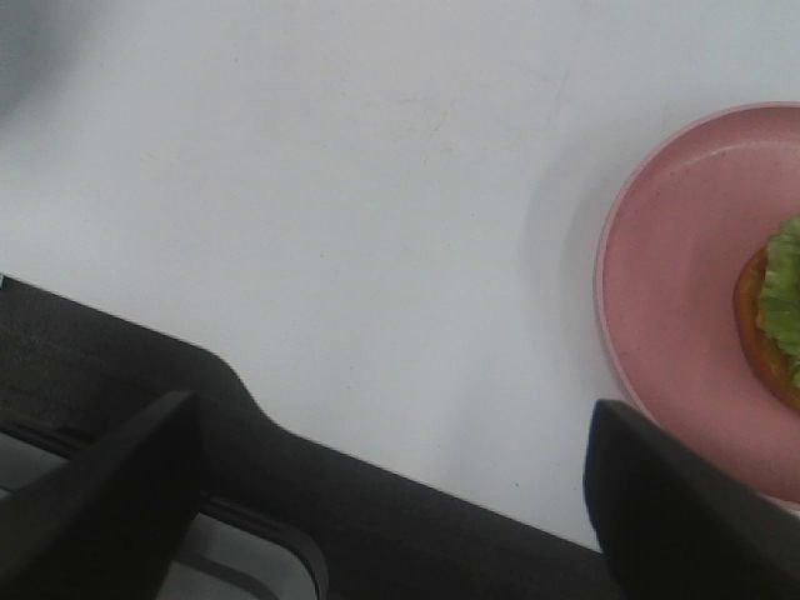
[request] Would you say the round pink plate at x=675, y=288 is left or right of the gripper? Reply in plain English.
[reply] My answer: right.
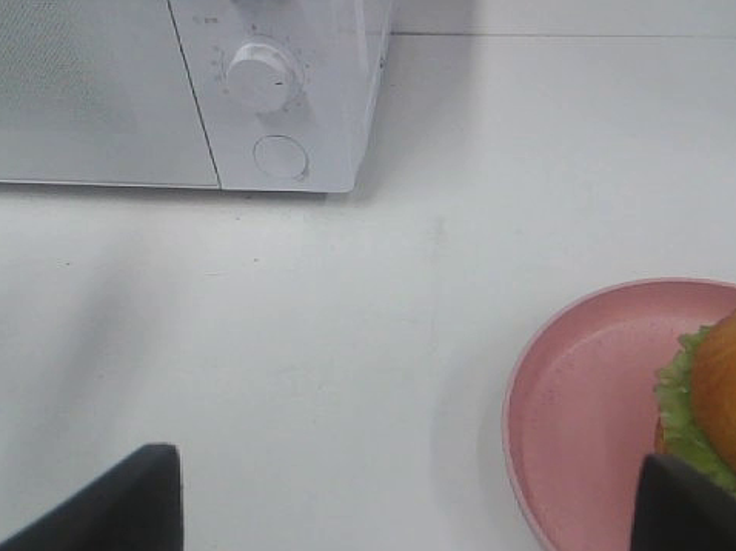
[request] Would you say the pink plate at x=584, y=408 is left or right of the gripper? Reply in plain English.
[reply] My answer: right.
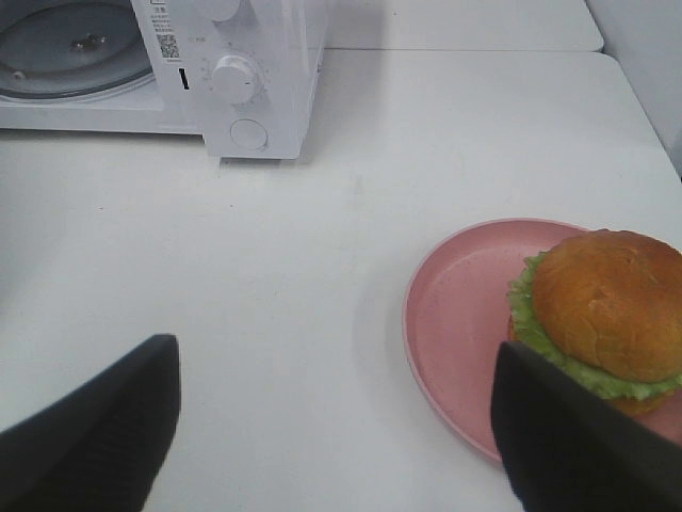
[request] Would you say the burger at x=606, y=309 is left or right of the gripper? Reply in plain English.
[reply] My answer: right.
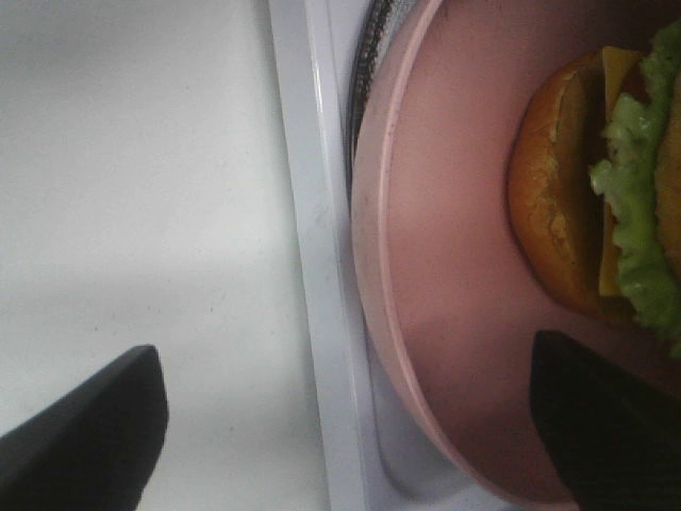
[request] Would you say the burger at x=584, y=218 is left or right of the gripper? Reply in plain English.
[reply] My answer: right.
